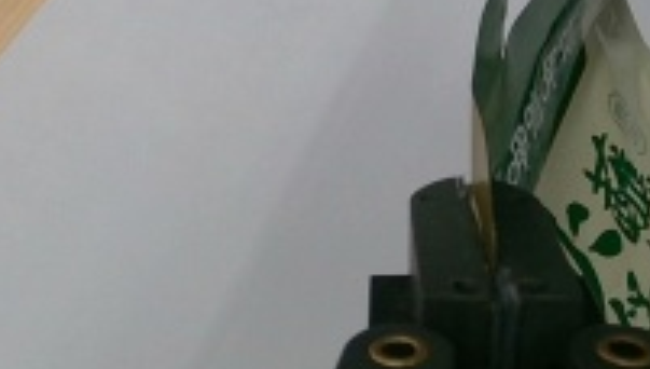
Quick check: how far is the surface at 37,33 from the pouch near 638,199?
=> Roughly 34.5 cm in a straight line.
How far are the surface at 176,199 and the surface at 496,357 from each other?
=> The distance is about 24.6 cm.
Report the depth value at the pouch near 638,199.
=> It's 15.3 cm away.
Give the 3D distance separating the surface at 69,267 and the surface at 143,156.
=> I get 5.8 cm.
